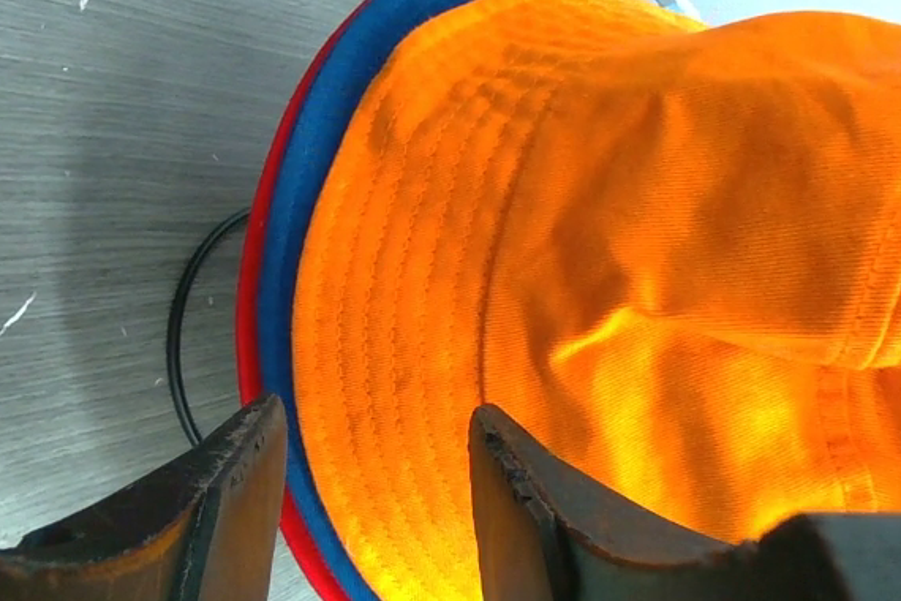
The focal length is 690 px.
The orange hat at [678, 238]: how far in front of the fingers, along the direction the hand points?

Around 1.1 inches

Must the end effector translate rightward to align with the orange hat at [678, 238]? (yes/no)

Yes

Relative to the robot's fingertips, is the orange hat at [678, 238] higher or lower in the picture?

Higher

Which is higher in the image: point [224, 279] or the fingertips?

Point [224, 279]

